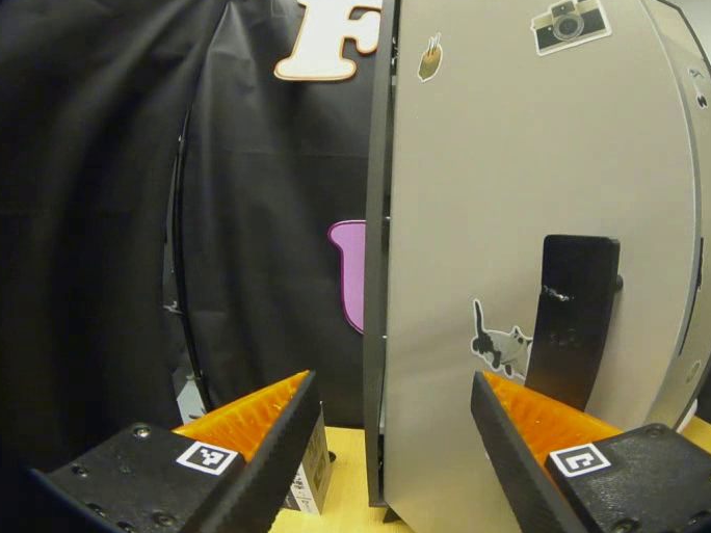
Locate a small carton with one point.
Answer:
(310, 475)

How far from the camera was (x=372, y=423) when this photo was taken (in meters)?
0.334

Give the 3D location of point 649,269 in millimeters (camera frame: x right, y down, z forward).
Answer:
(114, 5, 93)

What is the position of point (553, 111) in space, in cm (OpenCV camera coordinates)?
(10.0, -8.9, 13.0)

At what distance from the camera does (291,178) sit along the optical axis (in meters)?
0.631

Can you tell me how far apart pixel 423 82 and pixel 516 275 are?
200mm

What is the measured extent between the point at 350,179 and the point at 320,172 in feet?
0.204

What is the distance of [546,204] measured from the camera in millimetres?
144

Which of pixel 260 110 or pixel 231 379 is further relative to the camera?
pixel 231 379

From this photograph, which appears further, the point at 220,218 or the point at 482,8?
the point at 220,218

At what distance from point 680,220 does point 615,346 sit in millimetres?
67

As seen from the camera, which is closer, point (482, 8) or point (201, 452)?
point (201, 452)

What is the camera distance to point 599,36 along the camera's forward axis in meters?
0.089

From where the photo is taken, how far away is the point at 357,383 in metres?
0.716

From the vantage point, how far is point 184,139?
0.580 m

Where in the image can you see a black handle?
(572,315)

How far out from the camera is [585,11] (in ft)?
0.291

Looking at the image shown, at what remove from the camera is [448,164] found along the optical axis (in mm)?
219

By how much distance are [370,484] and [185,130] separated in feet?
2.545
